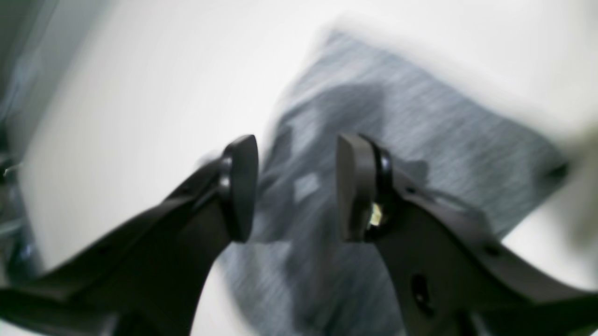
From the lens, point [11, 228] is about 43.9 centimetres away.
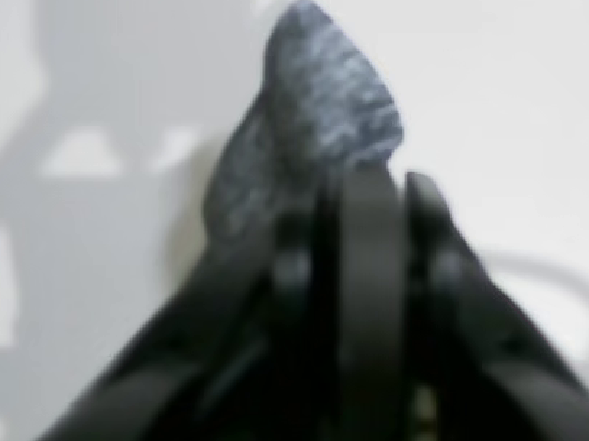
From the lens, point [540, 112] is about 13.9 centimetres away.
